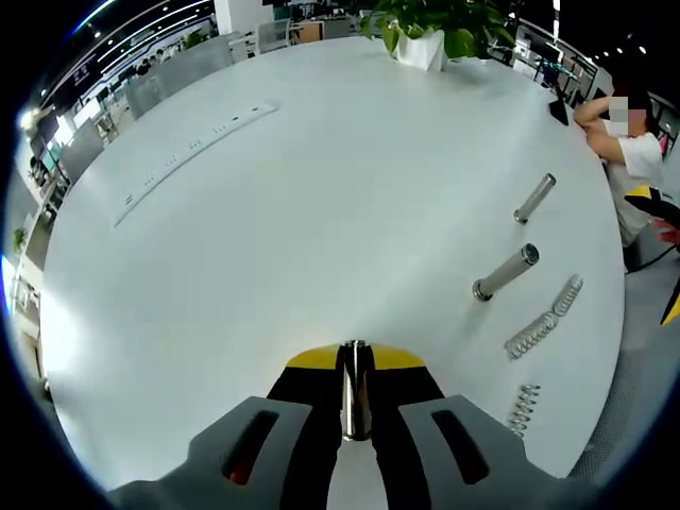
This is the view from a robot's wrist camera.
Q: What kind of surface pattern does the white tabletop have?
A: Plain and smooth, no pattern
Q: distance between the short silver metal pin at [353, 392] and the surface at [391, 298], in inches? Answer in a sentence.
A: The straight-line distance between the short silver metal pin at [353, 392] and the surface at [391, 298] is 2.5 inches.
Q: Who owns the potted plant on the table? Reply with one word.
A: Unknown
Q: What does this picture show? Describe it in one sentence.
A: A gripper holds a shiny metal pin over a white table with other metal pins, coil springs, a power strip and a potted plant on it, in an office-like room.
Q: What depth does the camera see the short silver metal pin at [353, 392] at, in inches? Answer in a sentence.
A: The short silver metal pin at [353, 392] has a depth from the camera of 3.8 inches.
